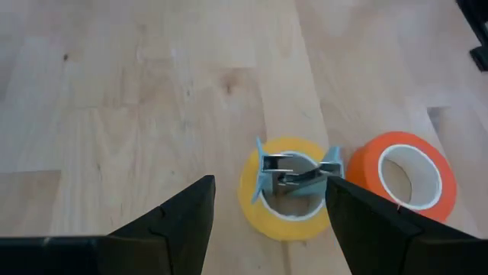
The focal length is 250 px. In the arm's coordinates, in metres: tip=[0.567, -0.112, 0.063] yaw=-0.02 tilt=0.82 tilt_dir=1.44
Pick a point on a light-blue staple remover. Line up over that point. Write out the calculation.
Light-blue staple remover: pixel (293, 169)
Going straight down, the gripper lands at: (258, 199)
Error right in the picture ≈ 0.022 m
Error up in the picture ≈ 0.017 m
Picture right, in the arm's axes = (cos(yaw), sin(yaw)) = (cos(-0.02), sin(-0.02)) = (1.000, -0.020)
Picture up, in the arm's axes = (-sin(yaw), cos(yaw)) = (0.020, 1.000)
Move = error right × picture right + error up × picture up = 0.022 × (1.000, -0.020) + 0.017 × (0.020, 1.000) = (0.022, 0.017) m
Goal = tip + move = (0.567, -0.112) + (0.022, 0.017) = (0.589, -0.095) m
Length of the move = √(0.022² + 0.017²) = 0.028 m
Lined up already (within 0.02 m)? 0.028 ≥ 0.02, so no
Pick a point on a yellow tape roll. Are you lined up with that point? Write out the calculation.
Yellow tape roll: pixel (283, 219)
Going straight down, the gripper lands at: (258, 199)
Error right in the picture ≈ 0.014 m
Error up in the picture ≈ -0.011 m
Picture right, in the arm's axes = (cos(yaw), sin(yaw)) = (cos(-0.02), sin(-0.02)) = (1.000, -0.020)
Picture up, in the arm's axes = (-sin(yaw), cos(yaw)) = (0.020, 1.000)
Move = error right × picture right + error up × picture up = 0.014 × (1.000, -0.020) + (-0.011) × (0.020, 1.000) = (0.014, -0.011) m
Goal = tip + move = (0.567, -0.112) + (0.014, -0.011) = (0.581, -0.123) m
Length of the move = √(0.014² + (-0.011)²) = 0.018 m
Lined up (within 0.02 m)? 0.018 < 0.02, so yes
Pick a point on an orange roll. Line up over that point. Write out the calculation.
Orange roll: pixel (396, 177)
Going straight down, the gripper lands at: (258, 199)
Error right in the picture ≈ 0.107 m
Error up in the picture ≈ 0.023 m
Picture right, in the arm's axes = (cos(yaw), sin(yaw)) = (cos(-0.02), sin(-0.02)) = (1.000, -0.020)
Picture up, in the arm's axes = (-sin(yaw), cos(yaw)) = (0.020, 1.000)
Move = error right × picture right + error up × picture up = 0.107 × (1.000, -0.020) + 0.023 × (0.020, 1.000) = (0.107, 0.021) m
Goal = tip + move = (0.567, -0.112) + (0.107, 0.021) = (0.674, -0.091) m
Length of the move = √(0.107² + 0.021²) = 0.109 m
Lined up already (within 0.02 m)? 0.109 ≥ 0.02, so no
